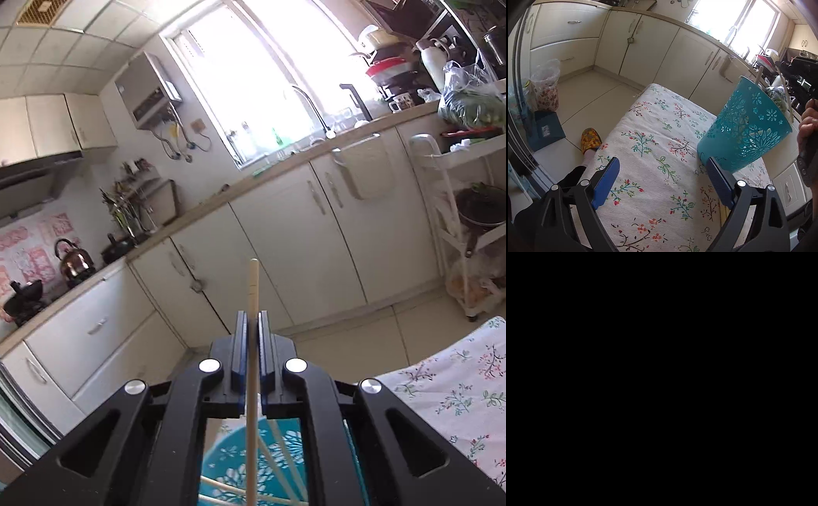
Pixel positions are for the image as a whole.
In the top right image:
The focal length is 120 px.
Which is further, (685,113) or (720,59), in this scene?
(720,59)

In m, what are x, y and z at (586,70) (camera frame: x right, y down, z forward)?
(-0.829, -0.612, 1.010)

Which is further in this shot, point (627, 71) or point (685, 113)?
point (627, 71)

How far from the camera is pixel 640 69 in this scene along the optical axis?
3.365 ft

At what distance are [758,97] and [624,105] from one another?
923 millimetres

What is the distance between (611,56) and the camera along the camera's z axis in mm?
989

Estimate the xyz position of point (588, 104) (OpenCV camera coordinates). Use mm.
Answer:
(-542, -158, 759)

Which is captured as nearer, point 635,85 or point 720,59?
point 720,59

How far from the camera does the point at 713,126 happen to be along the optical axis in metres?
0.20

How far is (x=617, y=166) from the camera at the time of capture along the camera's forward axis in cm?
10.7

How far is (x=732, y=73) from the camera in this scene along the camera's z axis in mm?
746

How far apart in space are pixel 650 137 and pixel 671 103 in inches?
5.52

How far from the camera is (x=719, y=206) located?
0.15 meters

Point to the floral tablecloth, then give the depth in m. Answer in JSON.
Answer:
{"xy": [655, 155], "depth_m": 0.173}

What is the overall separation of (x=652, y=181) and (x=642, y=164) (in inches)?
1.04

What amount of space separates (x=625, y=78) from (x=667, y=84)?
0.43 metres

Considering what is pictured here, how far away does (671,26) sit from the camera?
2.415 ft

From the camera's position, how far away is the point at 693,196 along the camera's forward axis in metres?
0.15
